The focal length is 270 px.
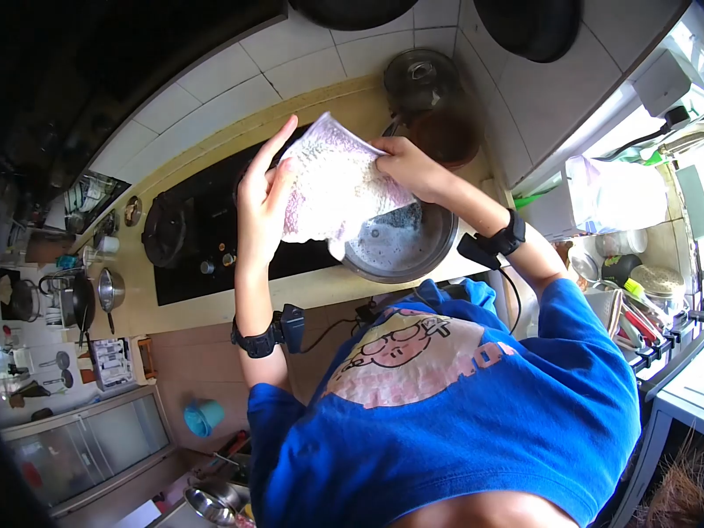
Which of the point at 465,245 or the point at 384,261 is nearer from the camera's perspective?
the point at 465,245

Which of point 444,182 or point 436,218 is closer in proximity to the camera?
point 444,182

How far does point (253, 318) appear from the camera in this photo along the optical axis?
0.983 ft

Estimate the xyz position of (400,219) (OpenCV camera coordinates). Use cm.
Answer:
(11.1, -10.1, 60.5)

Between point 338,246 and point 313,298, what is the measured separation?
0.330 meters

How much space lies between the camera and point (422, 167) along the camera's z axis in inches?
11.76

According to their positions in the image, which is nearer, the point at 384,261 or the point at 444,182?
the point at 444,182

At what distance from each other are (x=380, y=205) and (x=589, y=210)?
12.71 inches

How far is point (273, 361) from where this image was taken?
348 mm

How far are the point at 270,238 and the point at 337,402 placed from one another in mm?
181

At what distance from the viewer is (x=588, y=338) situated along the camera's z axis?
0.177 m

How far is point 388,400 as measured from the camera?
0.230 m

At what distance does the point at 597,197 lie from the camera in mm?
265

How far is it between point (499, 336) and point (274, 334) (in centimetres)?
27.0

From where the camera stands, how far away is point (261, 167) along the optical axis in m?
0.251

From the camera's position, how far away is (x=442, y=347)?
0.263 m

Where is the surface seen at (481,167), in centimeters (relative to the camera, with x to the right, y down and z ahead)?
(32.6, -24.9, 60.3)

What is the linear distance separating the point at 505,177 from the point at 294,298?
604mm

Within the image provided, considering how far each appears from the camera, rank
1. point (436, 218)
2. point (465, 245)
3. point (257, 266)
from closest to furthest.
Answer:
point (257, 266)
point (465, 245)
point (436, 218)

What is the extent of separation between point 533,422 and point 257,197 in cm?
31.6

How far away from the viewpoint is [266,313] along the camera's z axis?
0.320 metres

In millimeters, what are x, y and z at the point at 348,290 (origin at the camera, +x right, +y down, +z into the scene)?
(-9, 66, 667)

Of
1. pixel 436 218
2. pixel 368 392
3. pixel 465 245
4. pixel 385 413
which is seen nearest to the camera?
pixel 385 413
